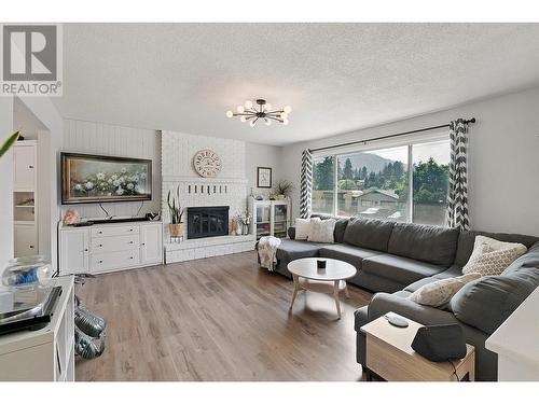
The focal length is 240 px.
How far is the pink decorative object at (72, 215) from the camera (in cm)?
377.5
